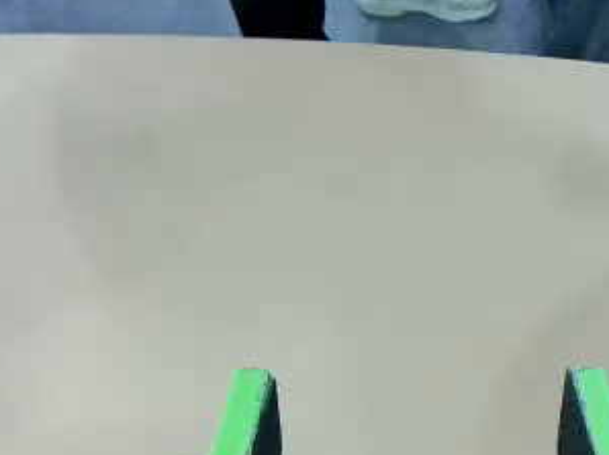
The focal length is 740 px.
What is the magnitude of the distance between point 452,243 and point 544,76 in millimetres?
162

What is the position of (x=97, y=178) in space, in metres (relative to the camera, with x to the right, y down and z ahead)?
(-0.178, -0.041, 0.615)

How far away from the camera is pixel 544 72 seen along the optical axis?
0.575m

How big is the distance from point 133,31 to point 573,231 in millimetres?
1407

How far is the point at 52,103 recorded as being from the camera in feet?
2.104

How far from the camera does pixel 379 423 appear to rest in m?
0.528

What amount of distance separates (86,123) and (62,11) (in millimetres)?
1296

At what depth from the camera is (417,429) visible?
522 millimetres

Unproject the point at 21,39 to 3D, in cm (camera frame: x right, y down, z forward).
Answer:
(-27.7, -17.9, 66.7)

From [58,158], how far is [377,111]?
280 mm

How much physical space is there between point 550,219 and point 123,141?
358 mm

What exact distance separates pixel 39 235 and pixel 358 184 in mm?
276

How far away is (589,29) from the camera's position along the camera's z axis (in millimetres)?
1229

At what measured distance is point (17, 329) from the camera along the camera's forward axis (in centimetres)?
59.4

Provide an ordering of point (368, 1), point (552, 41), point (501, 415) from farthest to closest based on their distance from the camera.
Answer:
point (368, 1) → point (552, 41) → point (501, 415)

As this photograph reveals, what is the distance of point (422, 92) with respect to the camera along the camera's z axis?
1.925ft

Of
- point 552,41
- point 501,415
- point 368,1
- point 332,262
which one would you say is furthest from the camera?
point 368,1

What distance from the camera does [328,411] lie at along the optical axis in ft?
1.761

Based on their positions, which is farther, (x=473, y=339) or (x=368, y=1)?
(x=368, y=1)

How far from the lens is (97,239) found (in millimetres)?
601

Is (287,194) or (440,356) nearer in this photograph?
(440,356)

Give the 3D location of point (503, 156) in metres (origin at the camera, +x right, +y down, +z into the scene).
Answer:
(0.155, -0.056, 0.562)
